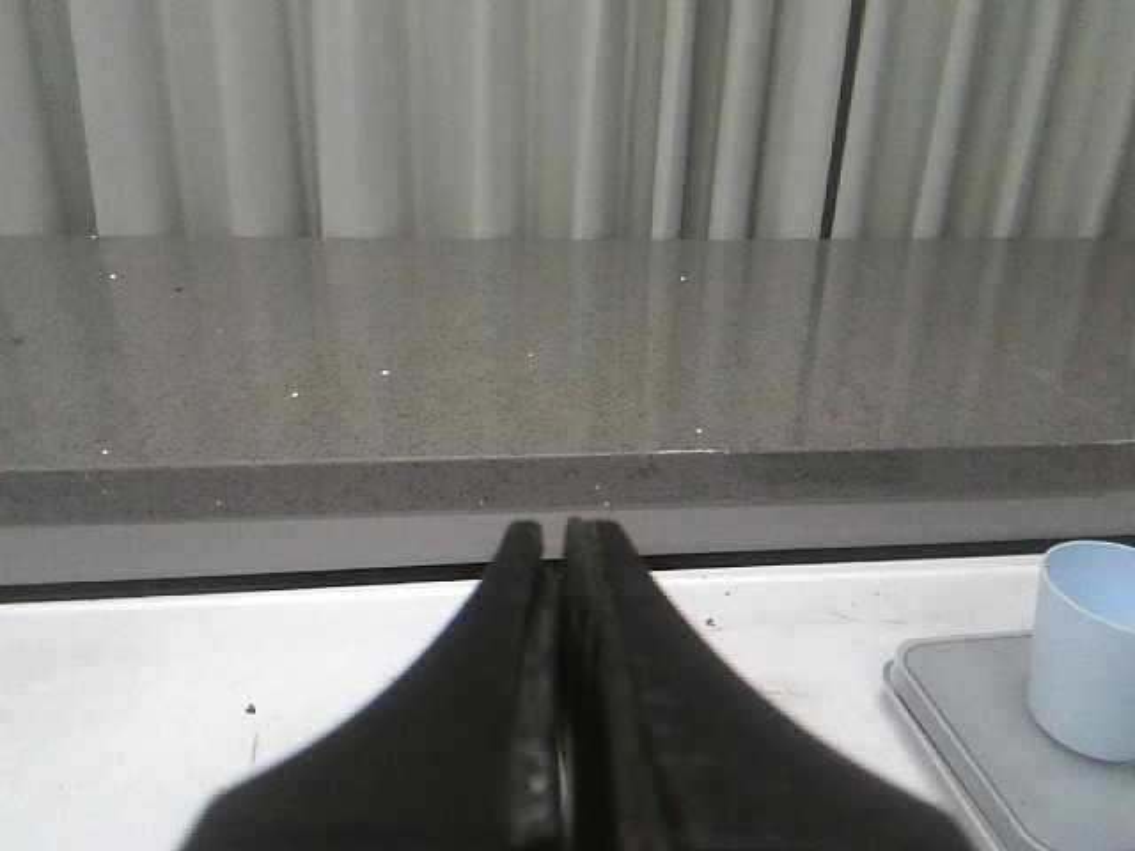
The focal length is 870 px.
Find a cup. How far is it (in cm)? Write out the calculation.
Position in the image: (1082, 672)
Edge pixels: (1081, 541), (1081, 752)
Size in pixels = 752 - 541 = 211 px
Physical size ≈ 9.9 cm
Distance from the camera = focal length × physical size / size in pixels = 870 × 9.9 / 211 = 40.8 cm
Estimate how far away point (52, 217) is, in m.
1.141
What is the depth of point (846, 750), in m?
0.469
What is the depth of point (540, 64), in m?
1.171
